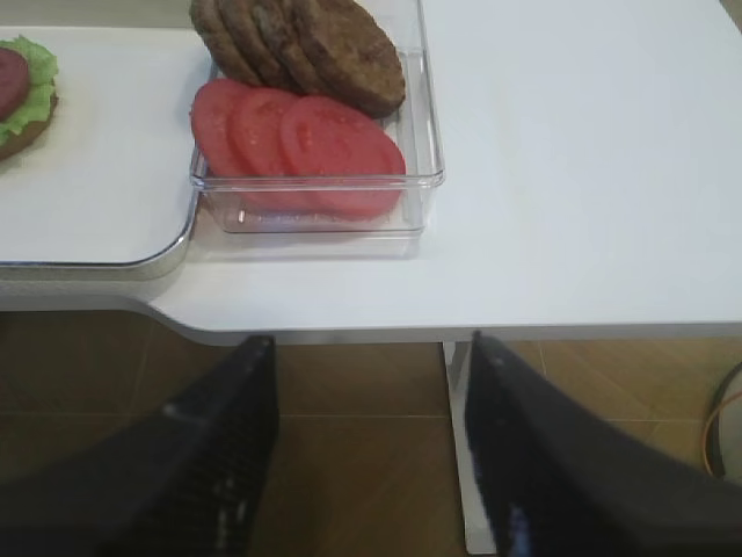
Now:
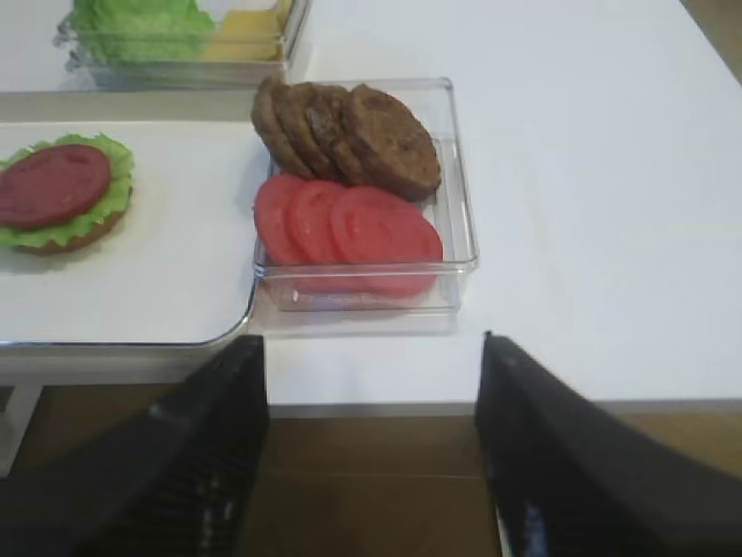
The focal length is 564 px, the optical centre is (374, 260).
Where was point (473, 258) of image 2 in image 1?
[438, 172]
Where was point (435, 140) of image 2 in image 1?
[400, 54]
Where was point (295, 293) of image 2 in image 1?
[241, 213]
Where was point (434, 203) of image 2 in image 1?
[397, 121]
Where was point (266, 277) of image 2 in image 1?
[206, 192]
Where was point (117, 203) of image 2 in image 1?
[38, 112]
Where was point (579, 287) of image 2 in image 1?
[549, 210]
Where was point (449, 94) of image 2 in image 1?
[416, 4]
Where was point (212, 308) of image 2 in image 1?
[148, 229]
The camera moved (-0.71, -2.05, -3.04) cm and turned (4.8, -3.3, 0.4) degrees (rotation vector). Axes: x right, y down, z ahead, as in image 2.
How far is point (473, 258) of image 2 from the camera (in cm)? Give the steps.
Match in image 1: (438, 172)
Lens distortion: small
Corrected for the turn = (438, 172) rotated by (-4.8, 3.3, -0.4) degrees = (470, 219)
Parallax in y = 219 - 258 = -39 px
Pixels from centre = 219 - 260 = -41 px
Depth = (focal length * move down - pixels from centre * move ahead) / parallax = (564 * (-2.05) - (-41) * (-3.04)) / (-39) = (-1156.2 - 124.64) / (-39) = -1280.84 / (-39) = 32.8 cm
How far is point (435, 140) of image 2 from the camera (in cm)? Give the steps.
Match in image 1: (400, 54)
Lens distortion: small
Corrected for the turn = (400, 54) rotated by (-4.8, 3.3, -0.4) degrees = (430, 105)
Parallax in y = 105 - 140 = -35 px
Pixels from centre = 105 - 260 = -155 px
Depth = (focal length * move down - pixels from centre * move ahead) / parallax = (564 * (-2.05) - (-155) * (-3.04)) / (-35) = (-1156.2 - 471.2) / (-35) = -1627.4 / (-35) = 46.5 cm
